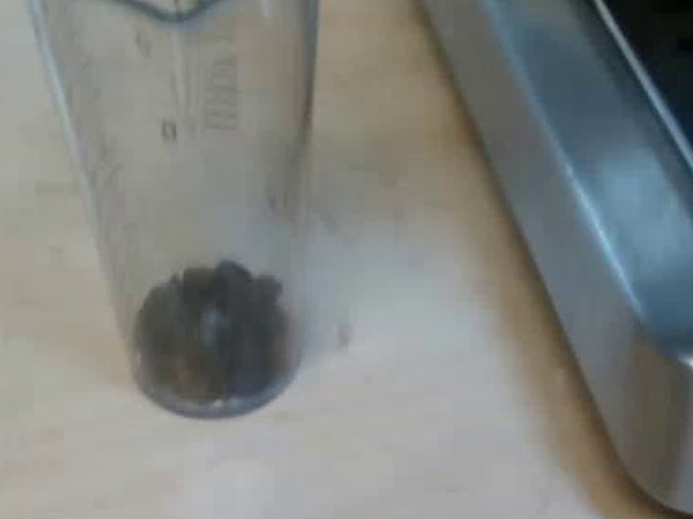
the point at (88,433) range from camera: 25.5 cm
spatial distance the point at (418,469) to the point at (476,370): 3.3 cm
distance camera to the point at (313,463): 25.2 cm
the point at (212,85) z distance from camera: 18.7 cm
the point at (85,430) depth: 25.6 cm
